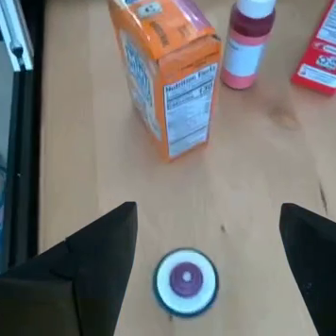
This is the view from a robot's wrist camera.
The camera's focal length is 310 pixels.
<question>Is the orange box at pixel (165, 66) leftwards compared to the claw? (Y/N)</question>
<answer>Y</answer>
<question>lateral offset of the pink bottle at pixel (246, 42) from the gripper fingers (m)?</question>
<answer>right: 0.039</answer>
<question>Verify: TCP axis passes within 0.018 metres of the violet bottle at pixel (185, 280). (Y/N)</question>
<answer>N</answer>
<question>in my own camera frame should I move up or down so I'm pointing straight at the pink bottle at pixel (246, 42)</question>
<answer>up</answer>
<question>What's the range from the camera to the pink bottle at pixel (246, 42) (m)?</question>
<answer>0.244</answer>
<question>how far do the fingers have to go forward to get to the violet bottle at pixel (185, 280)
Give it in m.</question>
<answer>0.014</answer>
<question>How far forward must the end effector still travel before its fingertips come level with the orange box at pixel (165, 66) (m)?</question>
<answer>0.073</answer>
